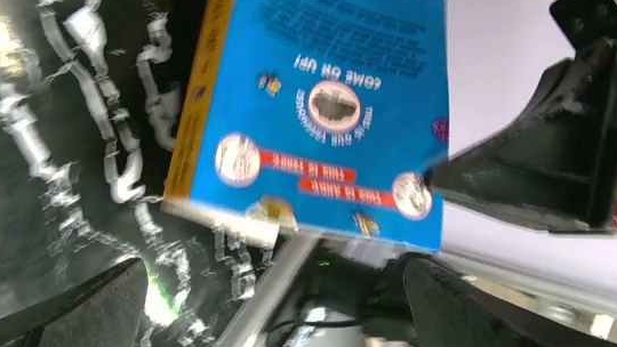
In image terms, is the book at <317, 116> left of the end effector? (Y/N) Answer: N
